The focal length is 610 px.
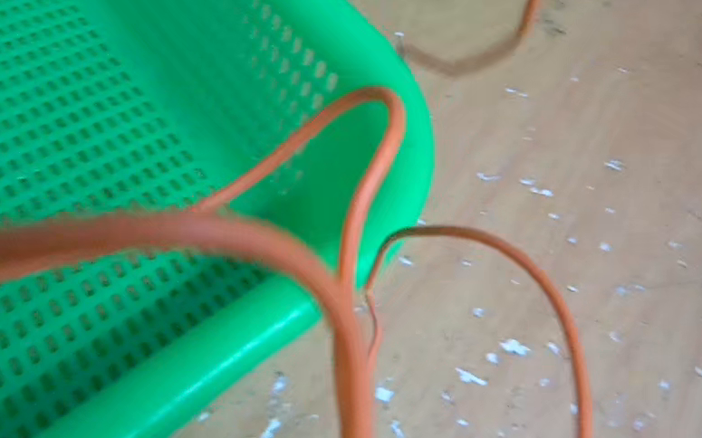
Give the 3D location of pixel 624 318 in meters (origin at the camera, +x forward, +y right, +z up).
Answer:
(0.283, 0.121, -0.039)

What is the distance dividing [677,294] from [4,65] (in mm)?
337

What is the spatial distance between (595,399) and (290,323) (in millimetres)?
162

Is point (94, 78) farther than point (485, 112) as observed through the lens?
No

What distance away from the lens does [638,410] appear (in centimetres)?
26.3

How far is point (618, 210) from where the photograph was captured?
313mm

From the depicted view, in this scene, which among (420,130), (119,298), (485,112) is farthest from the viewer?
(485,112)

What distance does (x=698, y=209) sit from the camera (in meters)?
0.32

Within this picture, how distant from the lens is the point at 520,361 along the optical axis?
26.5cm

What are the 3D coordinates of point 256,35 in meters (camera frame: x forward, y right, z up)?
(0.240, -0.038, 0.070)

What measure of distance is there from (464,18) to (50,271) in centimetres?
26.8

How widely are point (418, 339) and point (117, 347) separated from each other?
12.0 centimetres

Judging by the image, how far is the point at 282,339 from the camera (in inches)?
6.13

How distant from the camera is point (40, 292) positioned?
9.34 inches

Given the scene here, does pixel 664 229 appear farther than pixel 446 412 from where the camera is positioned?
Yes

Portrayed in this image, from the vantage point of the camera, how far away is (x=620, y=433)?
10.10 inches

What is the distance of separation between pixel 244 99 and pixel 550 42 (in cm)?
21.0

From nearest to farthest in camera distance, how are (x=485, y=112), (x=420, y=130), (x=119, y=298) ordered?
(x=420, y=130)
(x=119, y=298)
(x=485, y=112)

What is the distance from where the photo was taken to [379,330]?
0.26 metres

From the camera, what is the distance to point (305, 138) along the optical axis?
0.751 feet

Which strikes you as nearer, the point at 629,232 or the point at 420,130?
the point at 420,130

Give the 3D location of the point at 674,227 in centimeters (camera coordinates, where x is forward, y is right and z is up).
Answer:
(31.3, 16.1, -0.2)

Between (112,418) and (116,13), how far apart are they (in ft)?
0.79
